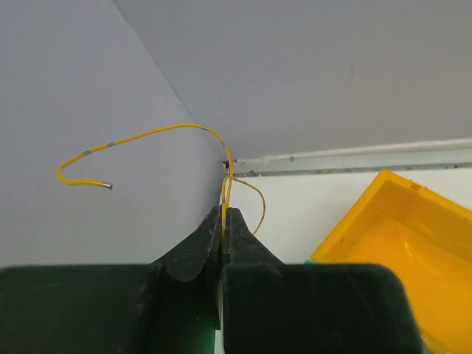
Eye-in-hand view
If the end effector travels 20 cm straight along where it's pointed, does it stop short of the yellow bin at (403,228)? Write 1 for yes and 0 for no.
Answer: 0
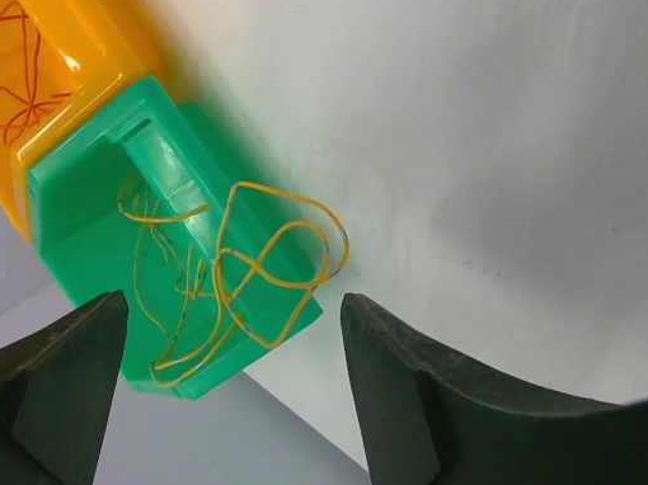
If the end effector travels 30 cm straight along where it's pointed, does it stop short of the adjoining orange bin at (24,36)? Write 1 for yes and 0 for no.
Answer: 0
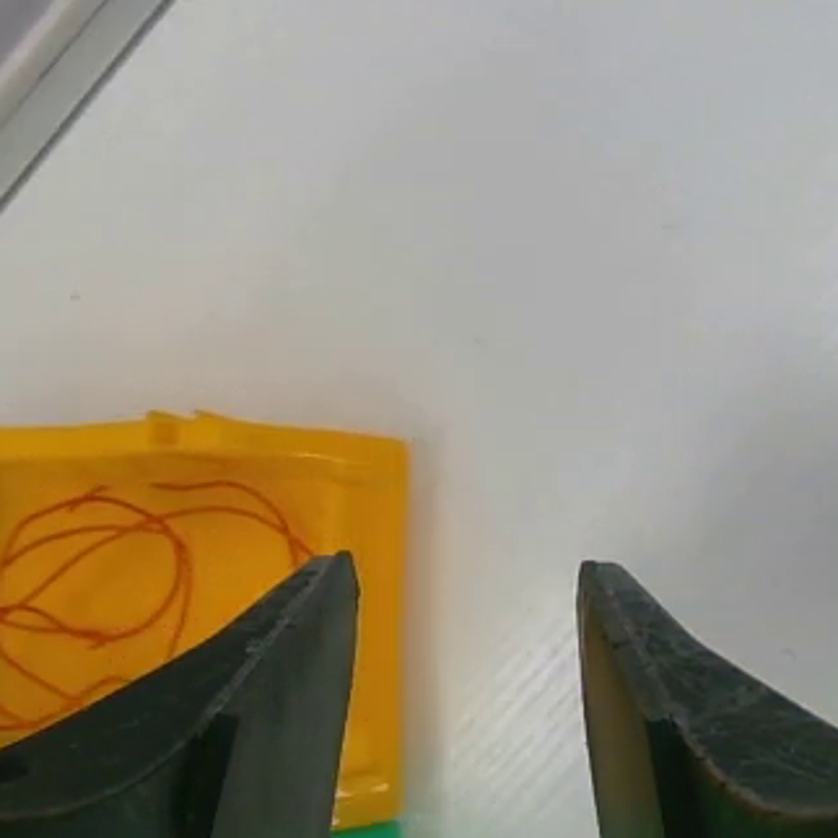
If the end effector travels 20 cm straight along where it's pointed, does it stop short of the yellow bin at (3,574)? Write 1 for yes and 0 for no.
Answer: 0
